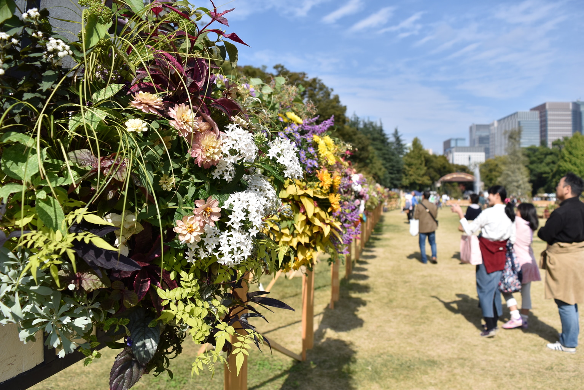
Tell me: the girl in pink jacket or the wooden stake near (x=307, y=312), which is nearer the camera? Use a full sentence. Checking the girl in pink jacket against the wooden stake near (x=307, y=312), the one with less depth is the wooden stake.
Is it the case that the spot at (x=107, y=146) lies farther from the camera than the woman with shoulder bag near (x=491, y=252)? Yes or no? no
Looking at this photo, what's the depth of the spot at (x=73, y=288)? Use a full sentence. Looking through the camera, the spot at (x=73, y=288) is about 1.42 m away.
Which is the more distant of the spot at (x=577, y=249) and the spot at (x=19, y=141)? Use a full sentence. Of the two, the spot at (x=577, y=249) and the spot at (x=19, y=141), the farther is the spot at (x=577, y=249).
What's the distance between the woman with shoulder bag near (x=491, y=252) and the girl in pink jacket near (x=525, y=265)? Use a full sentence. Taking depth into account, the woman with shoulder bag near (x=491, y=252) and the girl in pink jacket near (x=525, y=265) are 0.67 m apart.
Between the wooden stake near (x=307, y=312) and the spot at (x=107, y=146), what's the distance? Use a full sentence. From the wooden stake near (x=307, y=312) to the spot at (x=107, y=146) it is 2.72 m.
